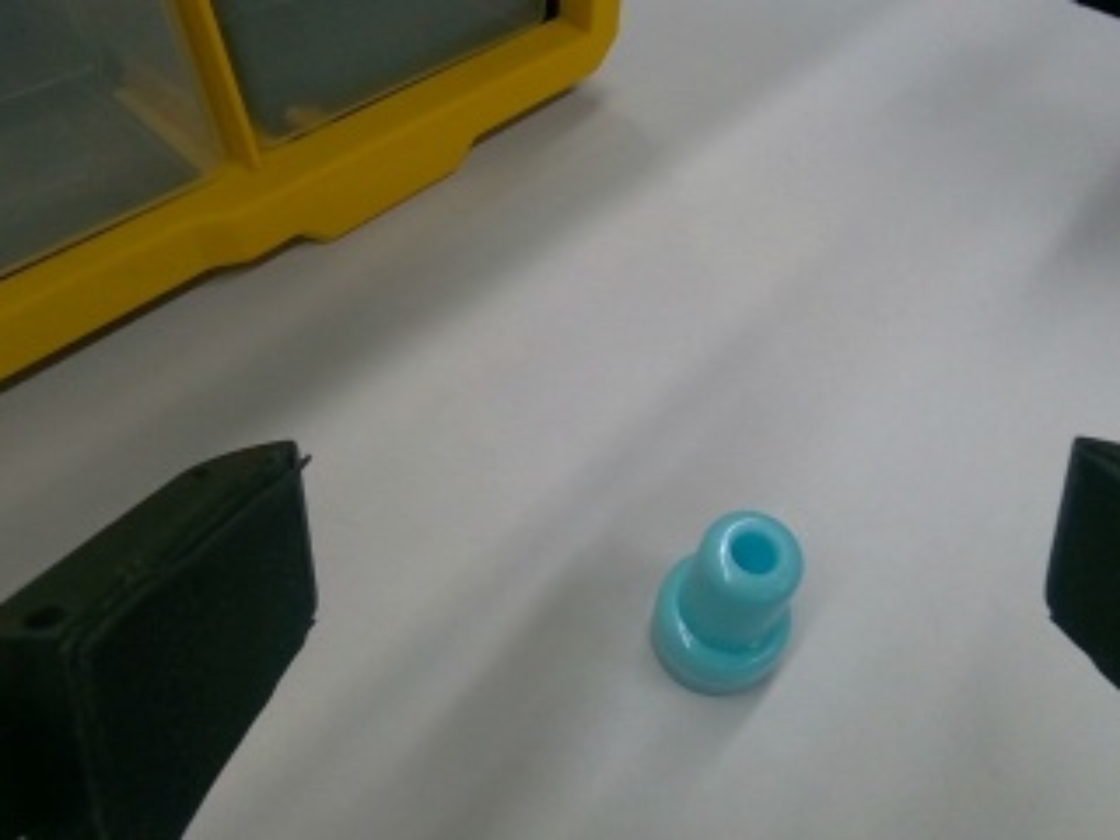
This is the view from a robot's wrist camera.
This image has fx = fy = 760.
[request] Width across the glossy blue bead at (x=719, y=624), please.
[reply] 2.5cm
